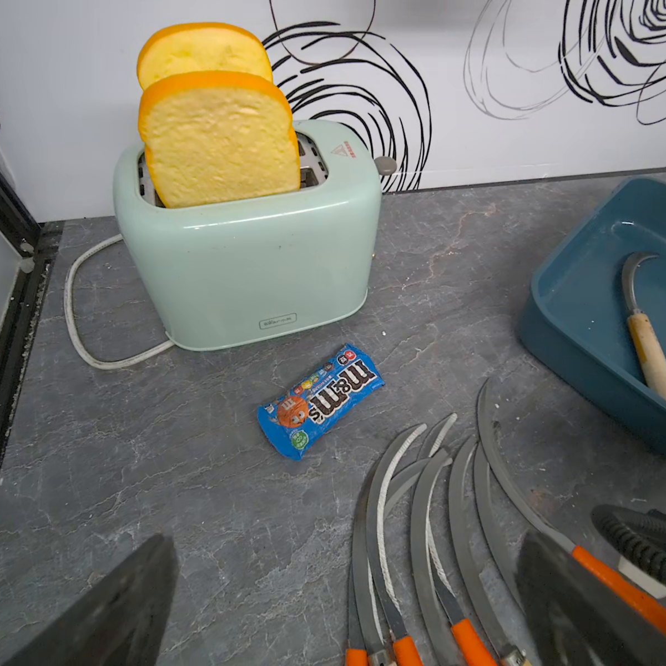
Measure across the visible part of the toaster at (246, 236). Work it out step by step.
Real size ≈ 20.6 cm
Edge pixels: (129, 252), (377, 219)
Size in pixels = √((377 − 129)² + (252 − 219)²) = 250 px
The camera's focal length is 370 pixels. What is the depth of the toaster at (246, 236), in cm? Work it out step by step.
Distance from the camera = focal length × real size / size in pixels = 370 × 20.6 / 250 = 30.5 cm
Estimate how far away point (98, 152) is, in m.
0.475
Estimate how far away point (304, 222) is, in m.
0.304
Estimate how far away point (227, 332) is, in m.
0.370
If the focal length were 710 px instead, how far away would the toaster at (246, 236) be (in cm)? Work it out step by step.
Distance from the camera = focal length × real size / size in pixels = 710 × 20.6 / 250 = 58.5 cm
